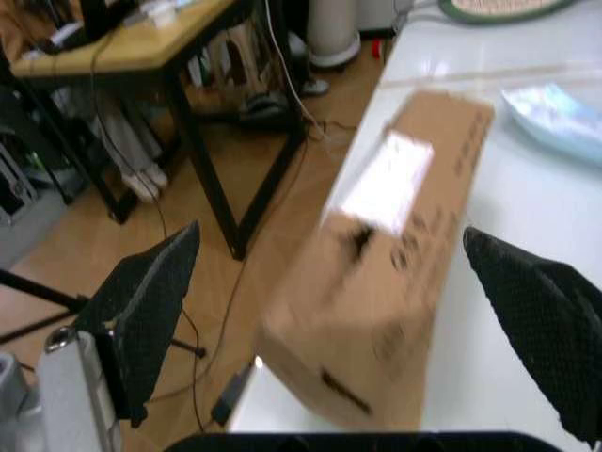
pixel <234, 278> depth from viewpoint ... 138 centimetres.
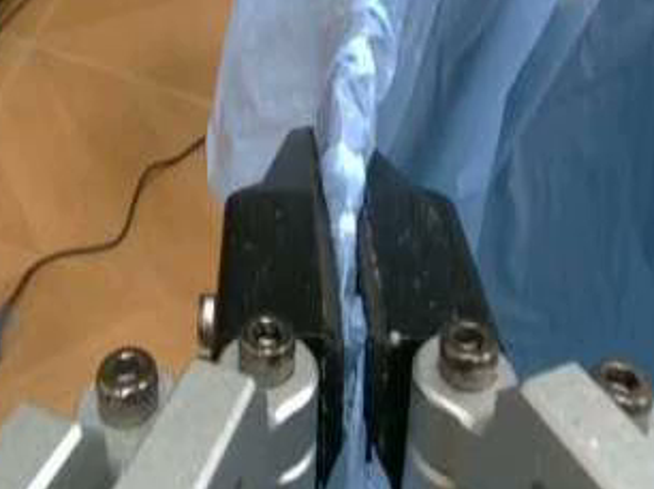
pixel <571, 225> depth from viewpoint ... 22 centimetres.
